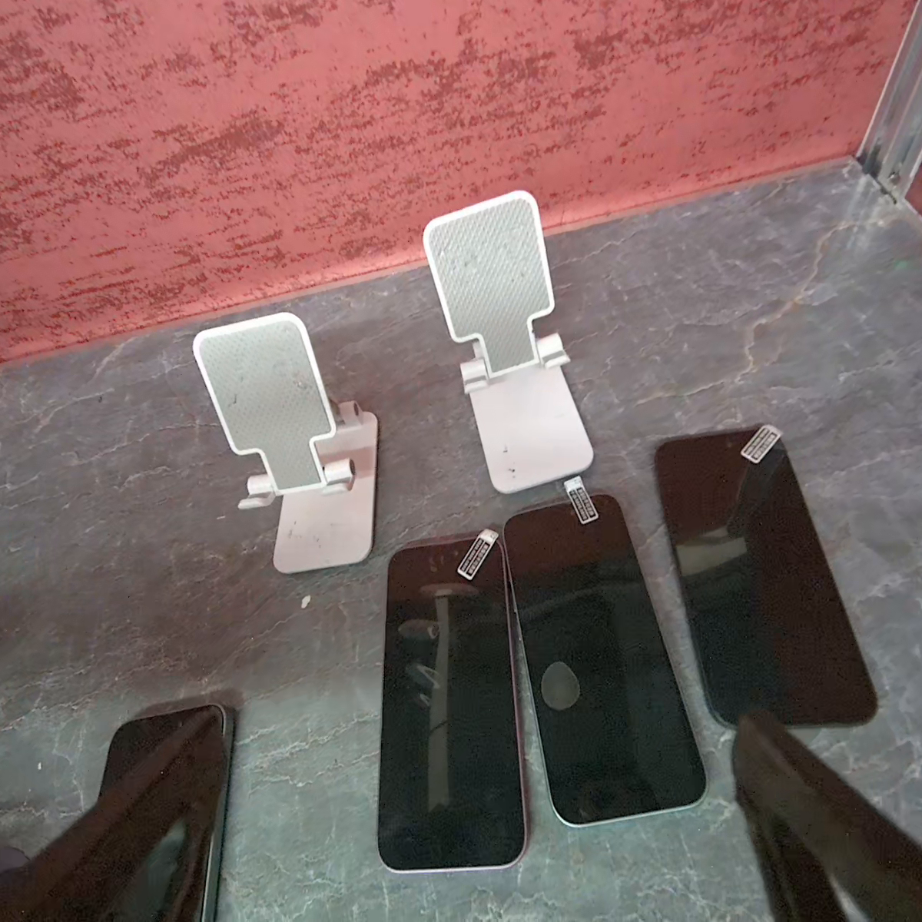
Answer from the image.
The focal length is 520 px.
**Question:** Suppose someone nudged the darker phone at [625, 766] closer to the gripper. In the camera's view, would it shift left or right?
**Answer:** Left

**Question:** If this image is rotated 90 degrees counterclockwise, would the darker phone end up above or below the gripper?
**Answer:** Above

